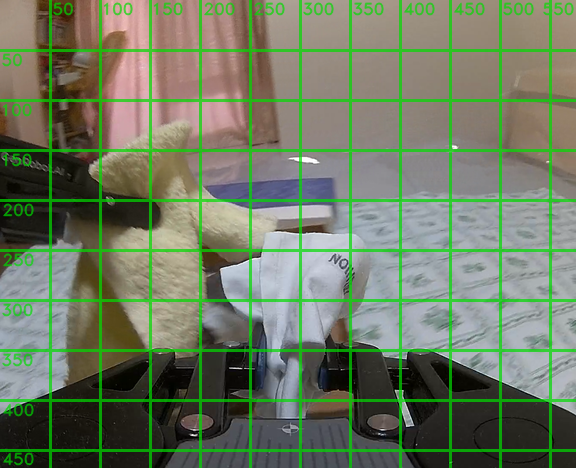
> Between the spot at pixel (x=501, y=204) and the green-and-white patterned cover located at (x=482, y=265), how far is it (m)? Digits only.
0.34
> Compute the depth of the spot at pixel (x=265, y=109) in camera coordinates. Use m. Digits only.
1.94
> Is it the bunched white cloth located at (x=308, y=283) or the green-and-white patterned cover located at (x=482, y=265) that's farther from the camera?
green-and-white patterned cover
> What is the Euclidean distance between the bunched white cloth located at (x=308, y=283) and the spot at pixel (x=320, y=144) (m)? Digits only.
1.35
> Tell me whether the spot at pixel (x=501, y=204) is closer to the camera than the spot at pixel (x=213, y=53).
Yes.
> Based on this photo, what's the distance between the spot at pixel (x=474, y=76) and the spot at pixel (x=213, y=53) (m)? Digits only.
1.60
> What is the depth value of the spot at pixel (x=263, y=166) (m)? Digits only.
1.22
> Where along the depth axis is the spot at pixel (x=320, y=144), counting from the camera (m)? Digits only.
1.39
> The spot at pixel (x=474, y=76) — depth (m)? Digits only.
1.25
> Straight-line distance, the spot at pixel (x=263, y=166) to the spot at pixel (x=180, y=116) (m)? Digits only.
1.15
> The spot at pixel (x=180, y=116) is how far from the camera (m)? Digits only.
2.00
